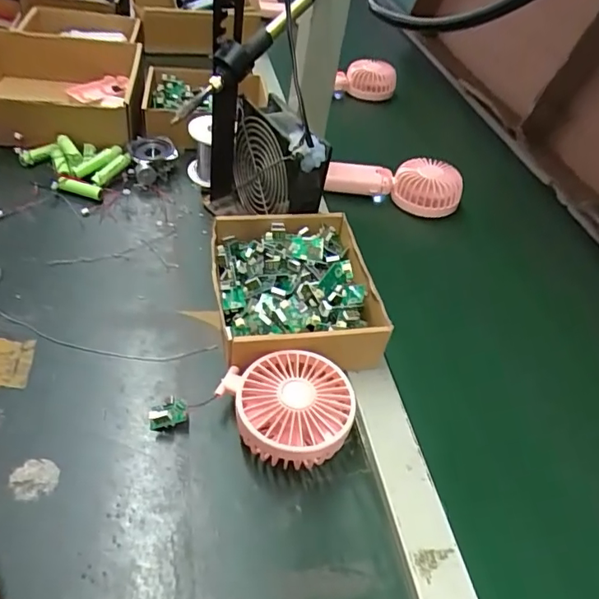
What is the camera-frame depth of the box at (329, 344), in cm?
49.3
